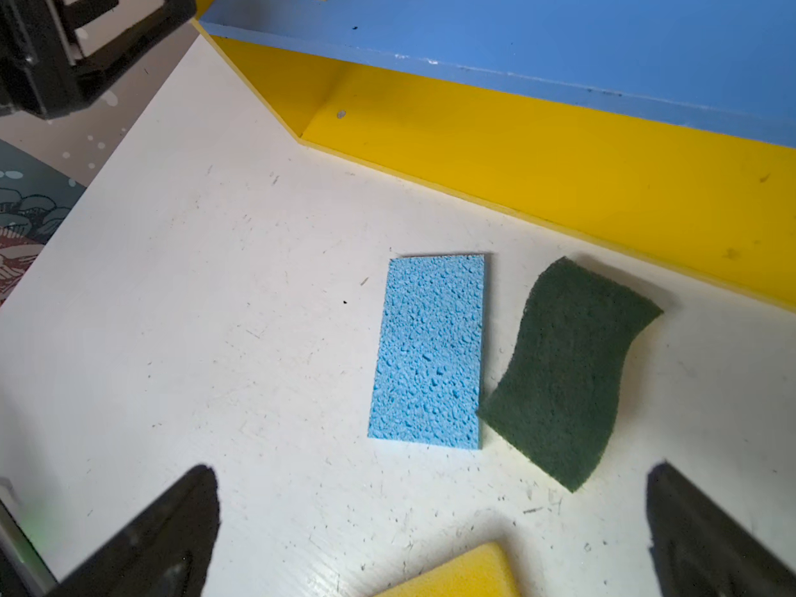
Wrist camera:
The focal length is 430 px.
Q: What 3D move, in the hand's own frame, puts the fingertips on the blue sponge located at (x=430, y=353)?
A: 0.3 cm to the left, then 10.6 cm down, then 16.8 cm forward.
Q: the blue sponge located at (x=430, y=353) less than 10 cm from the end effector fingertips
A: No.
